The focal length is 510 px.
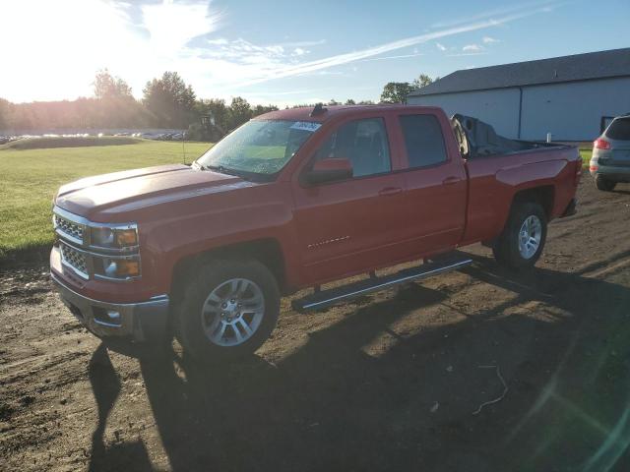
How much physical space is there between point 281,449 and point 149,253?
163cm

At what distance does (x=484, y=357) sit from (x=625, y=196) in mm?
9736

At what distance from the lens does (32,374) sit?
4051 mm

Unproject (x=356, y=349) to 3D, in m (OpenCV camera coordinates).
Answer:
(0.36, 0.99, 4.43)

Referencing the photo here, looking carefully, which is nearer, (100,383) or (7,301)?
(100,383)

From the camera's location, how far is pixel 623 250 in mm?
7191

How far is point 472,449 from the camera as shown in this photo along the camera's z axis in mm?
3061

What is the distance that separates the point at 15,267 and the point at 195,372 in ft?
13.8

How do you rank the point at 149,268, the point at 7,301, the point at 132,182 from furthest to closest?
the point at 7,301
the point at 132,182
the point at 149,268

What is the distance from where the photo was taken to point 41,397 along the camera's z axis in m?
3.71

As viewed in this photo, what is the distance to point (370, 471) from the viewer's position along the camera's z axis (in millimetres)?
2885

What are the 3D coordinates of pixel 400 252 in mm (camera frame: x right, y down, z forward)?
(863, 165, 5156)

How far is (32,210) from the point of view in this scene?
10352 millimetres

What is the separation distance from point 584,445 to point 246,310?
8.39ft

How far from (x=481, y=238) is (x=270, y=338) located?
2.85m

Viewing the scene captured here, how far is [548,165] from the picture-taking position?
6457 millimetres

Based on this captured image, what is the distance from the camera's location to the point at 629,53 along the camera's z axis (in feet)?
144

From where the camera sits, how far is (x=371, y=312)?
527 centimetres

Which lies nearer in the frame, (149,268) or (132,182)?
(149,268)

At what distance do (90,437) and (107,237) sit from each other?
135 centimetres

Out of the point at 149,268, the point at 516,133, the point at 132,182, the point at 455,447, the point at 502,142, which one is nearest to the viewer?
the point at 455,447

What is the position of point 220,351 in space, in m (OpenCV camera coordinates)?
(-0.76, 0.93, 4.10)

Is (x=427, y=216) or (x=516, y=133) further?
(x=516, y=133)
